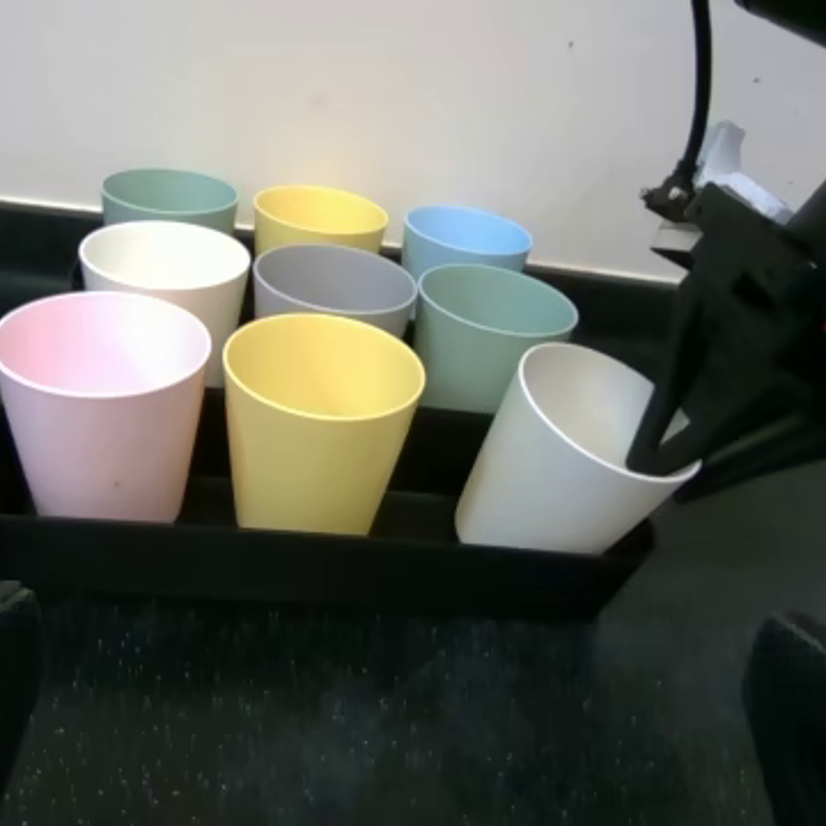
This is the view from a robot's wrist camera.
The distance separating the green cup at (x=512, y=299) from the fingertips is 305mm.
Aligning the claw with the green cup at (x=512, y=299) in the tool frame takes 60mm right and 42mm down.
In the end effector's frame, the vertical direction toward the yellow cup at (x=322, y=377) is down.
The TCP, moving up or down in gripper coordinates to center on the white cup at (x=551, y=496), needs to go 68mm down.
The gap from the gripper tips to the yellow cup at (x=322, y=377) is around 213mm.
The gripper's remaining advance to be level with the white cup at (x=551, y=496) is 154mm.
